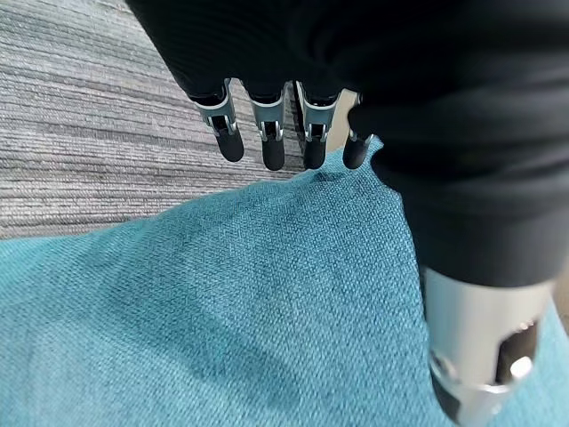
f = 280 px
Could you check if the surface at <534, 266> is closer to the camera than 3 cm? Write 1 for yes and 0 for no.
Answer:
0
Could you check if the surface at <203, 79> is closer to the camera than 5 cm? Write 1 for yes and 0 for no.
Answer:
0
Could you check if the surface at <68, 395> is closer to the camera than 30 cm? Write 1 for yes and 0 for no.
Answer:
1
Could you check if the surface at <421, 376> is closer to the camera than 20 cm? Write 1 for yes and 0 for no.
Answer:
1
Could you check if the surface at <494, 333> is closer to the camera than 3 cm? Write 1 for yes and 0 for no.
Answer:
0
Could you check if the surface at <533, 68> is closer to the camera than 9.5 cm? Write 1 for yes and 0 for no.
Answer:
1
